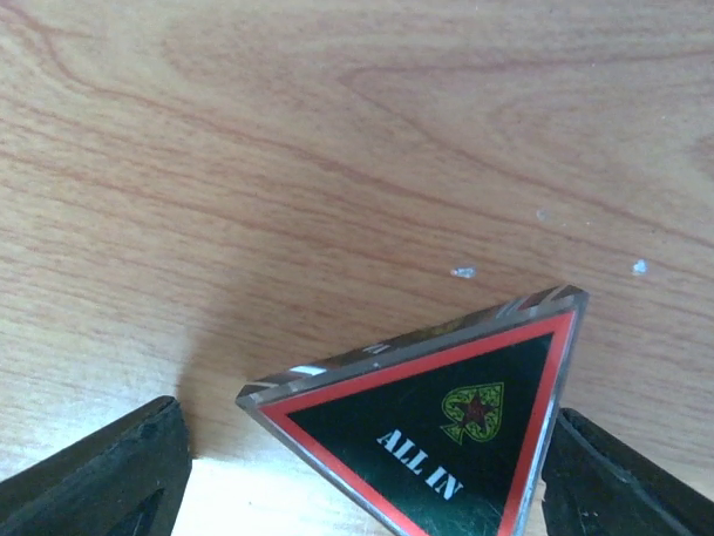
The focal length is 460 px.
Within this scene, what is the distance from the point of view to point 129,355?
0.316 feet

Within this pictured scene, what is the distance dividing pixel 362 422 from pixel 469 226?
0.142ft

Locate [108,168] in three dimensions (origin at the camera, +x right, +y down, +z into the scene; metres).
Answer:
(-0.049, -0.020, 0.091)

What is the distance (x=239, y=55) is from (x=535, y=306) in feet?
0.24

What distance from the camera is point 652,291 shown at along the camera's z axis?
0.09 meters

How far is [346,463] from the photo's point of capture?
8.9 centimetres

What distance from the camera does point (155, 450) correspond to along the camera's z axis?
0.261 feet

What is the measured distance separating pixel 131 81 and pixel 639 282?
0.11 meters

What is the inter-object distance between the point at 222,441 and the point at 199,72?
76 mm

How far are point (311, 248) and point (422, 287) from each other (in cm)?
2.4

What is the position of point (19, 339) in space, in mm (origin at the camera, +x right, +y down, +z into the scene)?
(-71, 15, 96)

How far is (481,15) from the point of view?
8.5cm

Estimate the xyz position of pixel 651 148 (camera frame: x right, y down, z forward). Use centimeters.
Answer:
(5.7, -2.3, 8.7)

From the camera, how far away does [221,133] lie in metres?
0.09

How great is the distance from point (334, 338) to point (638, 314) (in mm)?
62

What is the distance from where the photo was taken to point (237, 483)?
0.328 ft

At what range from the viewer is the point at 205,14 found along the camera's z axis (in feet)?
0.28

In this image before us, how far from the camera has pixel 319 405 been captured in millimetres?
88
